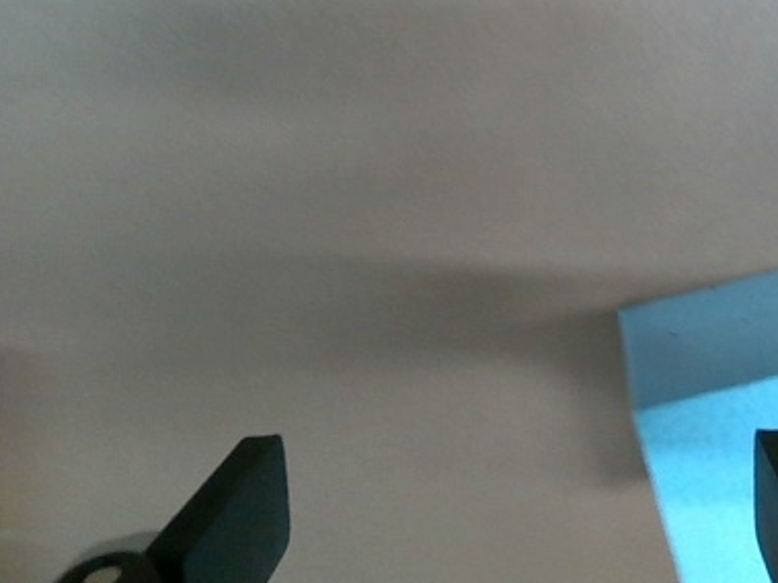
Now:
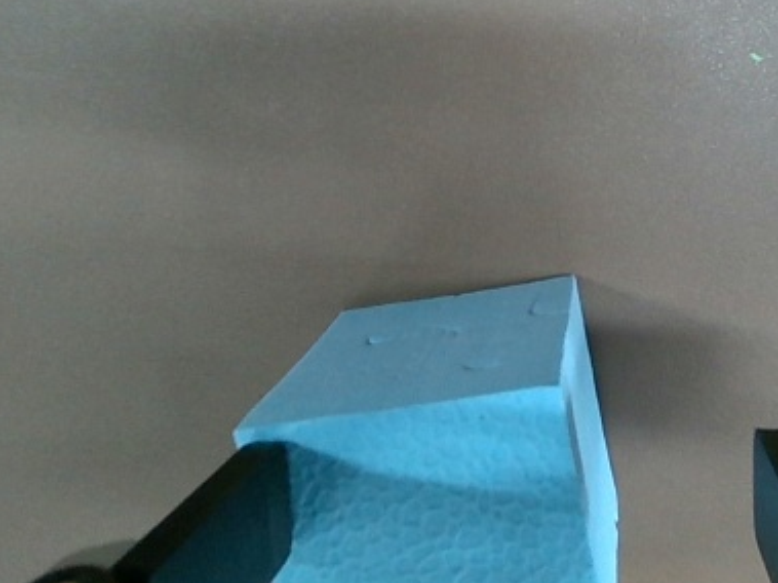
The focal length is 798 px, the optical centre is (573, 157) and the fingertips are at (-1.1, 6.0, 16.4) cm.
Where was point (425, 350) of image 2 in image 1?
[732, 335]
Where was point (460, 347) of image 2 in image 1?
[763, 330]
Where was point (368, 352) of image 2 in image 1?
[680, 341]
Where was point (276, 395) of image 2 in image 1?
[639, 384]
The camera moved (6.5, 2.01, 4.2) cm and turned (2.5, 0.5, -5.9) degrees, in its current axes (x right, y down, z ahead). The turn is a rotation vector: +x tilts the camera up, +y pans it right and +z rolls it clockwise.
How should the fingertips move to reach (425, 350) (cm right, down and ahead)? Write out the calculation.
Match in image 1: (732, 335)
Lens distortion: small
With the camera's turn undone = (732, 335) rotated by (-2.5, -0.5, 5.9) degrees = (705, 387)
Disparity in x = 705 - 425 = 280 px
Pixels from centre = 705 - 573 = 132 px
Depth = (focal length * move right - pixels from centre * move ahead) / disparity = (798 * 6.5 - 132 * 4.2) / 280 = (5187 - 554.4) / 280 = 4632.6 / 280 = 16.5 cm
Right of the camera = (x - centre x) * depth / focal length = (425 - 573) * 16.5 / 798 = -3.1 cm
Down from the camera = (y - centre y) * depth / focal length = (350 - 157) * 16.5 / 798 = 4.0 cm
Offset = (right, down, depth) - fingertips = (-3.1, 4.0, 16.5) - (-1.1, 6.0, 16.4) = (-2.0, -2.0, 0.1) cm
Between the fingers? no
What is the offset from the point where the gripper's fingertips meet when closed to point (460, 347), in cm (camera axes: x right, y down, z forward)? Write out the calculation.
Match in image 1: (763, 330)
Lens distortion: small
With the camera's turn undone = (763, 330) rotated by (-2.5, -0.5, 5.9) degrees = (737, 385)
Disparity in x = 737 - 460 = 277 px
Pixels from centre = 737 - 573 = 164 px
Depth = (focal length * move right - pixels from centre * move ahead) / disparity = (798 * 6.5 - 164 * 4.2) / 277 = (5187 - 688.8) / 277 = 4498.2 / 277 = 16.2 cm
Right of the camera = (x - centre x) * depth / focal length = (460 - 573) * 16.2 / 798 = -2.3 cm
Down from the camera = (y - centre y) * depth / focal length = (347 - 157) * 16.2 / 798 = 3.9 cm
Offset = (right, down, depth) - fingertips = (-2.3, 3.9, 16.2) - (-1.1, 6.0, 16.4) = (-1.2, -2.1, -0.2) cm
Between the fingers? no
